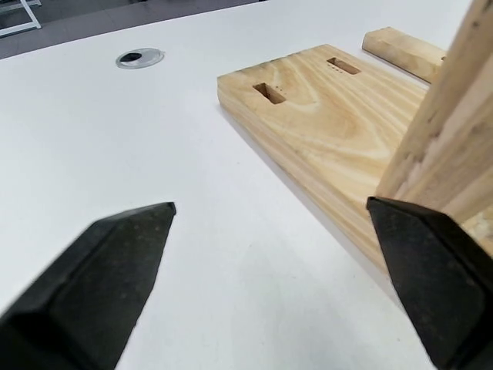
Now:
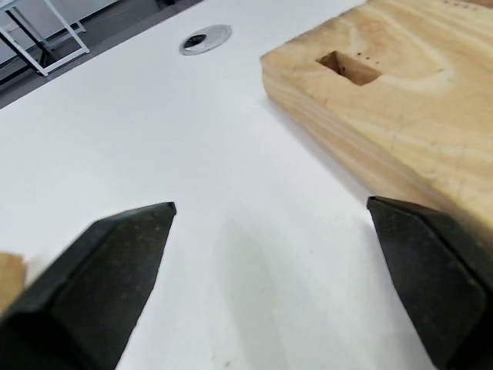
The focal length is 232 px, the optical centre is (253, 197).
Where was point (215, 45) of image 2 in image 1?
[148, 64]
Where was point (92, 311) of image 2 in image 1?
on the gripper
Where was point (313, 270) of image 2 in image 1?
hidden
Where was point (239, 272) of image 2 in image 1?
hidden
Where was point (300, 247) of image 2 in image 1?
hidden
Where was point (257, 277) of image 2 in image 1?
hidden
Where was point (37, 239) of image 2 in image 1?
out of view
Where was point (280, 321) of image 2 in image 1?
hidden
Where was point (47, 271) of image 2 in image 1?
on the gripper
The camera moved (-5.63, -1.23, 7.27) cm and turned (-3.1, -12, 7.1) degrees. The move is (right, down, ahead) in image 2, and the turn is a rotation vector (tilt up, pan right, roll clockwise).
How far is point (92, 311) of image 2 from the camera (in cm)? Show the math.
In image 1: it moves with the camera, so can't triangulate
Depth: about 5.5 cm
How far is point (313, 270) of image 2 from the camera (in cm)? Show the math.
In image 1: hidden, so can't triangulate
Depth: about 10.7 cm
